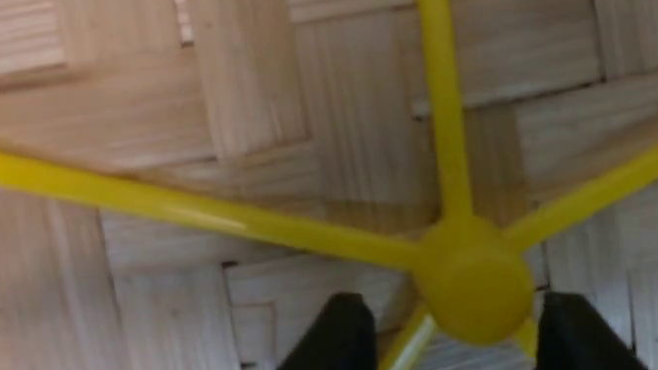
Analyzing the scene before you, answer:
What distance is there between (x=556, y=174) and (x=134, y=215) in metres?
0.060

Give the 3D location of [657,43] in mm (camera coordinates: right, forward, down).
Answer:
(49, 128, -21)

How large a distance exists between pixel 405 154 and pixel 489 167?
1.3cm

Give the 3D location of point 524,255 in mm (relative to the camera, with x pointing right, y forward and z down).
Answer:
(29, 130, 11)

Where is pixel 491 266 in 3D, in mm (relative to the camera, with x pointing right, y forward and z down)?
(21, 113, 10)

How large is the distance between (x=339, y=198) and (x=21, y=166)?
4.2 centimetres

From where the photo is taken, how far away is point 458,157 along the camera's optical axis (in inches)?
4.89

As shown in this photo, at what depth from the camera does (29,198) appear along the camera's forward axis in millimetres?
124

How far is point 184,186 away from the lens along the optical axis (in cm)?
12.4

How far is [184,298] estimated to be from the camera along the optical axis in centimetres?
12.8

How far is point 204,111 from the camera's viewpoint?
4.82 inches

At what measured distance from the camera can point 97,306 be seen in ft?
0.420

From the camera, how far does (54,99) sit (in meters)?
0.121

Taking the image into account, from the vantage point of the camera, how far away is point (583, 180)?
12.9 cm

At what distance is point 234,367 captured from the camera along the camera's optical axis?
0.430 ft

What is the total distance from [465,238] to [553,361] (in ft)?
0.069

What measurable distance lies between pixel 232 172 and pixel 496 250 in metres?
0.037

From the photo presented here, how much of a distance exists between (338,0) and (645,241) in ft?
0.197
